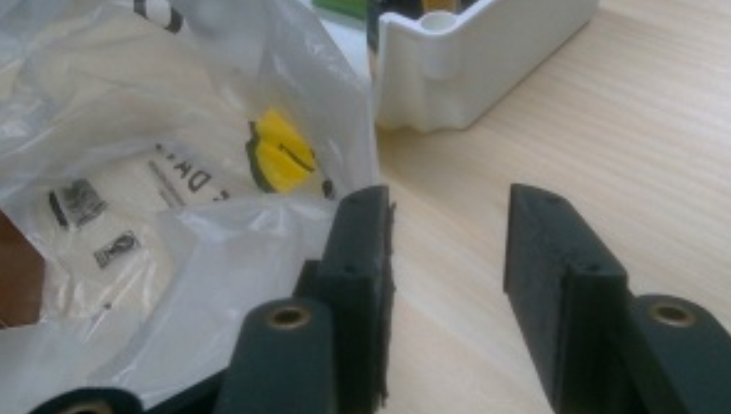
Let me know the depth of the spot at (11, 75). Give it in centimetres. approx. 29.2 centimetres
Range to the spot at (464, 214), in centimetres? approx. 26.5 centimetres
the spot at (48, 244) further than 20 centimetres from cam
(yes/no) yes
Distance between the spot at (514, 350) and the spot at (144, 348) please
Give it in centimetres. approx. 15.3 centimetres
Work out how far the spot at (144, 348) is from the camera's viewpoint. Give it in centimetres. approx. 23.2 centimetres
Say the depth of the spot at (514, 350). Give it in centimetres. approx. 22.0 centimetres
